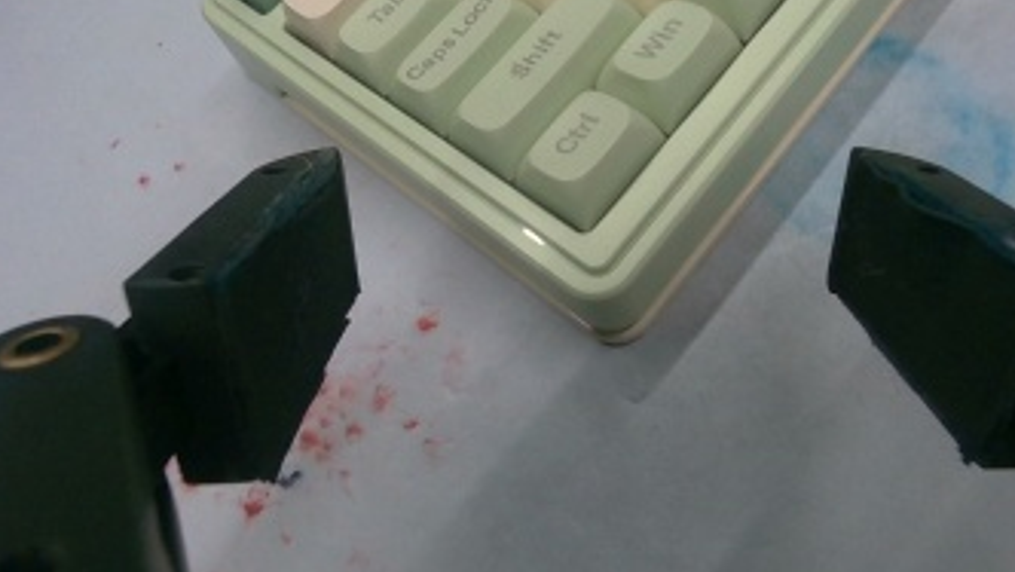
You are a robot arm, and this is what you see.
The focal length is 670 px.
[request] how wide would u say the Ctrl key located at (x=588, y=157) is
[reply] 2.2 centimetres
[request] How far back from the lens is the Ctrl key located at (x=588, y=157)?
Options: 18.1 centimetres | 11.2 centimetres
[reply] 11.2 centimetres
